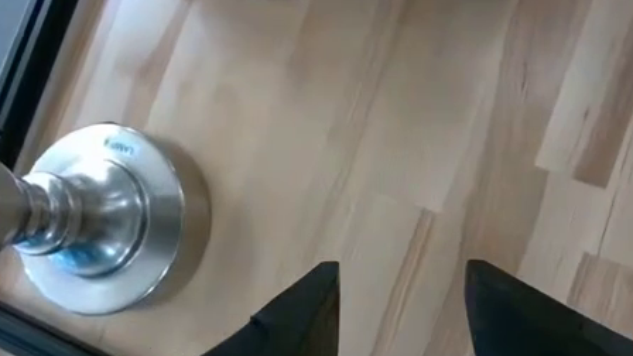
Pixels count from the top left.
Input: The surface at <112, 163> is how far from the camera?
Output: 0.308 m
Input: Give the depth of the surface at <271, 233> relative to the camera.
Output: 0.312 m
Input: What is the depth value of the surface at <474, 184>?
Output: 0.279 m
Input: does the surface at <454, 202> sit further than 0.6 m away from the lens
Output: No
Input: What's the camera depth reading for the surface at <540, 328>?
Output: 0.067 m
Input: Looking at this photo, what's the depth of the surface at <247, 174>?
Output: 0.323 m
